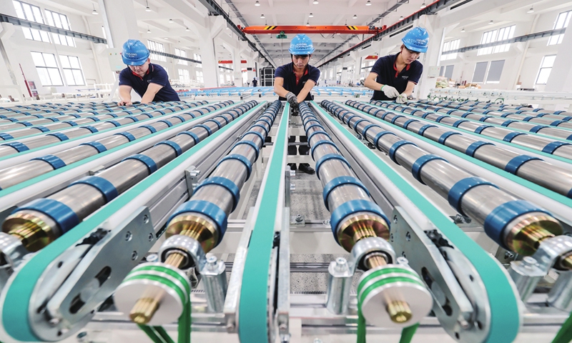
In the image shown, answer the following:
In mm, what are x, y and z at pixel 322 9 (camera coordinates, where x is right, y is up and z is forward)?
(1236, 5542, 8250)

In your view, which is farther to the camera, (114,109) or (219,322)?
(114,109)

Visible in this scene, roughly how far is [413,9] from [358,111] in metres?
8.27

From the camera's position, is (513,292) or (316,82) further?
(316,82)

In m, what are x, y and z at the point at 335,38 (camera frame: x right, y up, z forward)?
(2.80, 7.51, 13.57)

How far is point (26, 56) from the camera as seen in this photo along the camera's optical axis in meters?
9.15

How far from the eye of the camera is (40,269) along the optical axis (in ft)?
1.44

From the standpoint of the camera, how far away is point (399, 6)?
27.0 ft

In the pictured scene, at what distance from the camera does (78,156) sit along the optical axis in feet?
3.60

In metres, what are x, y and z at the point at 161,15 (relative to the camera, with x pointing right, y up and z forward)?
(-3.84, 4.83, 7.46)

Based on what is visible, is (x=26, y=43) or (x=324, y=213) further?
(x=26, y=43)

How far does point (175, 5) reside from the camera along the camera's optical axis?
5.25 m

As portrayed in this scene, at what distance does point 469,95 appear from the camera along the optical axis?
5.05 m

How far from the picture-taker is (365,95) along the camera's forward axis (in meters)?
5.09

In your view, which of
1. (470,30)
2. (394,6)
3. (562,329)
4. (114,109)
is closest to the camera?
(562,329)

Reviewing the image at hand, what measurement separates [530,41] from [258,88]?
14.3 meters

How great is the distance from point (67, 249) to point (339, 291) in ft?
1.79

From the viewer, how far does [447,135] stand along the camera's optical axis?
1.40 metres

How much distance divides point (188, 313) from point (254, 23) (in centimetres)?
1363

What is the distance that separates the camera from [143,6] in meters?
7.13

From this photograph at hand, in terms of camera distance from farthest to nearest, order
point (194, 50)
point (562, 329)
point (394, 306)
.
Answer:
1. point (194, 50)
2. point (562, 329)
3. point (394, 306)

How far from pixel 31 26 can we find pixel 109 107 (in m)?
9.87

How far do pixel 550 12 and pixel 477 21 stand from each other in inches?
173
